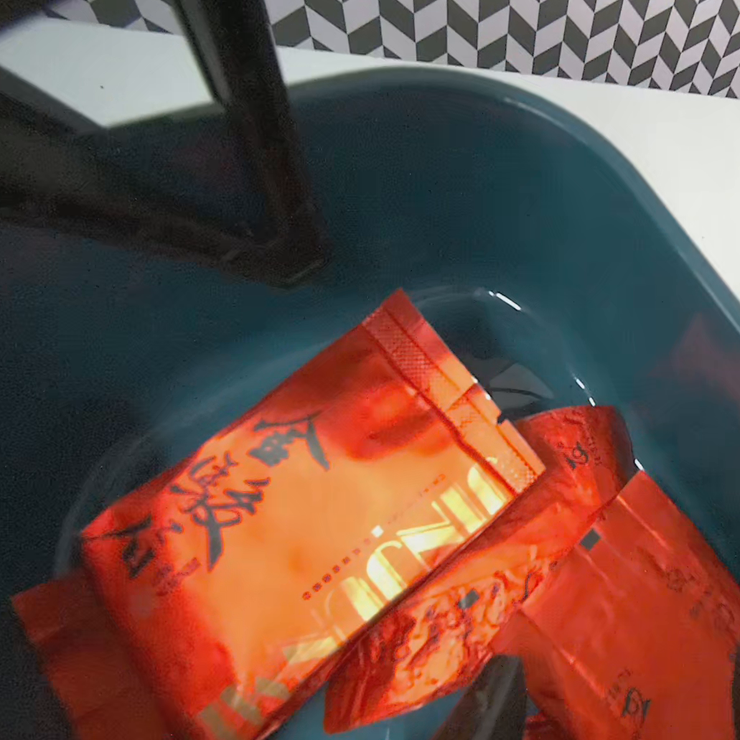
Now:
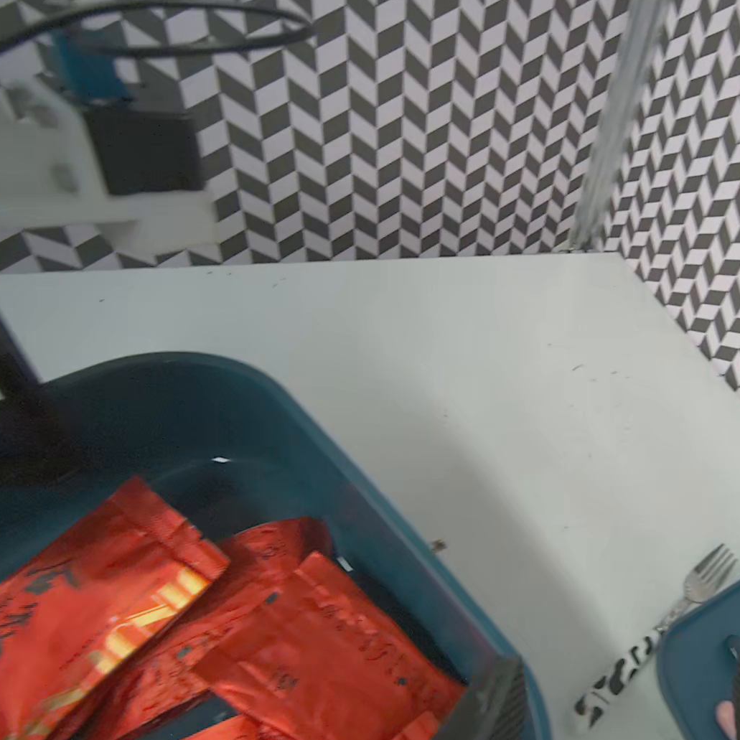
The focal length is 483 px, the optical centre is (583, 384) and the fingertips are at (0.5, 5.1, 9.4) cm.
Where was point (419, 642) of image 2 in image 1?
out of view
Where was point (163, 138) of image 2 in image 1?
out of view
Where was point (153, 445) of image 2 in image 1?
[400, 250]
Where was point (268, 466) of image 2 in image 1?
[538, 313]
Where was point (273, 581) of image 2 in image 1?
[585, 507]
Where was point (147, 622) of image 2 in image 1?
[425, 547]
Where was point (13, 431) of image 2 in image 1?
[229, 172]
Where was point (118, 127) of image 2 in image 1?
out of view
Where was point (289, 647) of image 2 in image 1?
[627, 635]
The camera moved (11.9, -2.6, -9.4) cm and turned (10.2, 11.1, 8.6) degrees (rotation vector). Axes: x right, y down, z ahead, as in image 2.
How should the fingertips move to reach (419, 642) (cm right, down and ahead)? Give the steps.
Match in image 1: out of view, so can't triangulate
Depth: about 23.0 cm
Right of the camera: about -7.9 cm
Down from the camera: about 11.5 cm
Offset = (right, down, depth) - fingertips = (-7.9, 11.5, 23.0) - (0.5, 5.1, 9.4) = (-8.4, 6.4, 13.6) cm
Is that point where the fingertips would close? no
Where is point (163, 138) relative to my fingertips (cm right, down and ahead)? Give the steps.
Match in image 1: out of view, so can't triangulate
Depth: about 15.5 cm
Right of the camera: about -13.6 cm
Down from the camera: about -7.4 cm
Offset = (right, down, depth) - fingertips = (-13.6, -7.4, 15.5) - (0.5, 5.1, 9.4) = (-14.1, -12.5, 6.1) cm
Is that point where the fingertips would close? no
